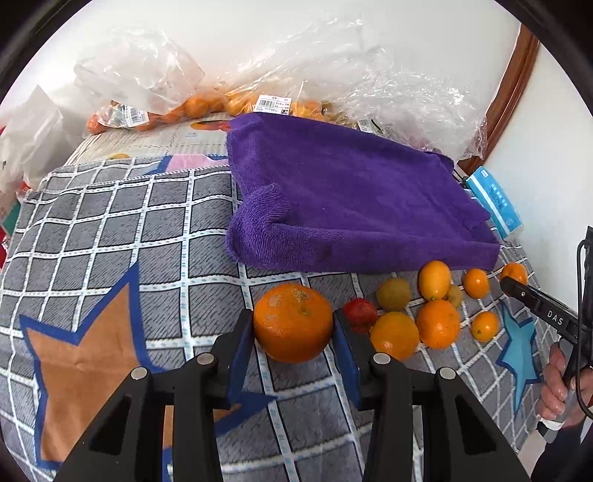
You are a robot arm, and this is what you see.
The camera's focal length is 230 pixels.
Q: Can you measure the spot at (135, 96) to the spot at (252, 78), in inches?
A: around 7.1 inches
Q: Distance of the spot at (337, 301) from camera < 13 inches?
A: yes
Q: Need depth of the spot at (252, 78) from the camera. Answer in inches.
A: around 10.6 inches
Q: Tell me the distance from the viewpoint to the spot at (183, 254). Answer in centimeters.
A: around 14.6 centimeters
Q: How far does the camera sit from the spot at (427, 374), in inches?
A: around 2.6 inches
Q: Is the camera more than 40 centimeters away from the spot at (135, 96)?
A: no
